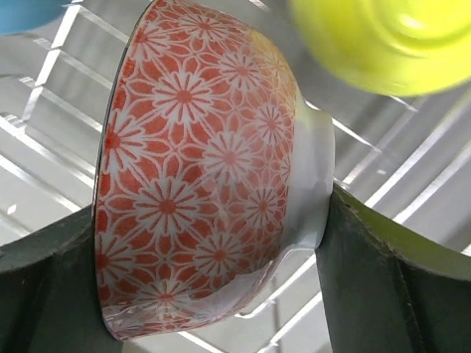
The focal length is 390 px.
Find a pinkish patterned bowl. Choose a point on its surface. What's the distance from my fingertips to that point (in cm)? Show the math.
Where the fingertips would meet: at (227, 181), depth ≈ 14.9 cm
Pinkish patterned bowl: at (216, 160), depth ≈ 8.9 cm
Ahead = object depth - fingertip depth = 8.9 - 14.9 = -6.0 cm
Right of the fingertips ≈ -0.1 cm
Down from the fingertips ≈ -1.3 cm
Straight-line distance = √(ahead² + right² + down²) = √((-6.0)² + (-0.1)² + (-1.3)²) = 6.1 cm
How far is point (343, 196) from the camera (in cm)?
11.6
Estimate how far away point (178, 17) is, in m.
0.10
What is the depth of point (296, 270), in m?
0.29
